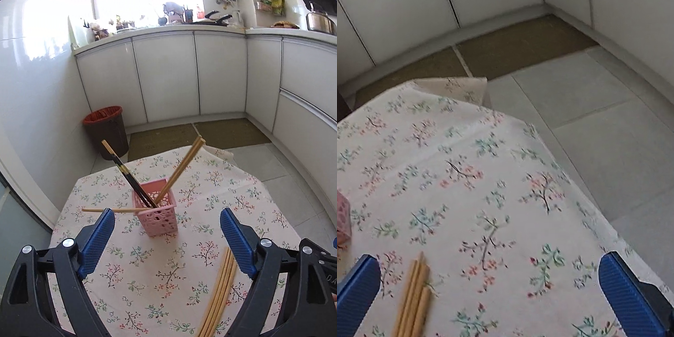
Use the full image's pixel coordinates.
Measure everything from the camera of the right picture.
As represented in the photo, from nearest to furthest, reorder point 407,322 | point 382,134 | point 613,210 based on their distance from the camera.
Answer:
point 407,322
point 382,134
point 613,210

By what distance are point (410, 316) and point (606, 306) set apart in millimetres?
188

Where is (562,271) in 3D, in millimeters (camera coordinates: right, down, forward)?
(53, 94, 235)

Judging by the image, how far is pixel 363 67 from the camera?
1019mm

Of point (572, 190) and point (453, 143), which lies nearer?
point (572, 190)

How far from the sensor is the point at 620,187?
55.9cm

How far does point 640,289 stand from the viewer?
3.14 inches

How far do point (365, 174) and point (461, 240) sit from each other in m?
0.203

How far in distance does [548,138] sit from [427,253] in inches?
18.96

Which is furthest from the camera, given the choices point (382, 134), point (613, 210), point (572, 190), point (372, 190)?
point (613, 210)

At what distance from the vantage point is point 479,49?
105.6 cm

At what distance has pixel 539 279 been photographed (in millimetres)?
236

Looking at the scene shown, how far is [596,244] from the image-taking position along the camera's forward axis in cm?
24.8

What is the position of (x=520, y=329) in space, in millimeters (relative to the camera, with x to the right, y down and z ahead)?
(15, 141, 210)

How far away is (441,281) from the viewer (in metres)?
0.252

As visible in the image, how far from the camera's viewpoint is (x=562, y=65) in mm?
869

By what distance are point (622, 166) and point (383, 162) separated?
19.58 inches

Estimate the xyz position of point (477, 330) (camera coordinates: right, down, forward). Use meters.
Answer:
(-0.024, 0.147, 0.216)

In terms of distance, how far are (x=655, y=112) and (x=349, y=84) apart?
3.952ft

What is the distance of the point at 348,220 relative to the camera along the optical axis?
0.323 m

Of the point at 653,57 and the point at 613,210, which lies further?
the point at 653,57

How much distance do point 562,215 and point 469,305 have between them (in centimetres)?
12.7

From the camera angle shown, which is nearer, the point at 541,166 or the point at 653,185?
the point at 541,166
